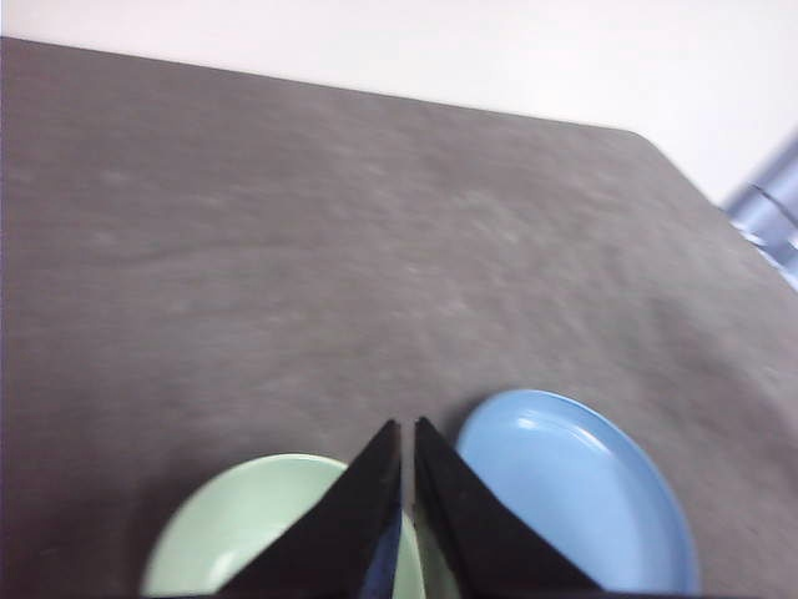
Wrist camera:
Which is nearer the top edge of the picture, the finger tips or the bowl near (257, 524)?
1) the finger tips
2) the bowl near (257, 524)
1

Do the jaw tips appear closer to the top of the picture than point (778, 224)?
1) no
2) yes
1

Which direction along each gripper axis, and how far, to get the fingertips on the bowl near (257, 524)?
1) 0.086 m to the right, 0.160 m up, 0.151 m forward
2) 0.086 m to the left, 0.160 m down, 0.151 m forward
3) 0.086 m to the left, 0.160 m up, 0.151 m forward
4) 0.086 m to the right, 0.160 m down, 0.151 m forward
2

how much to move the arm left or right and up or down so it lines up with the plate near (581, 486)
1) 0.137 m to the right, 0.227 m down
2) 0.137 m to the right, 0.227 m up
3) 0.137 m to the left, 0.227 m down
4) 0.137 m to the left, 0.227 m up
1

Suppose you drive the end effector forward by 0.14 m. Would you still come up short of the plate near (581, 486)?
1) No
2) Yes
2

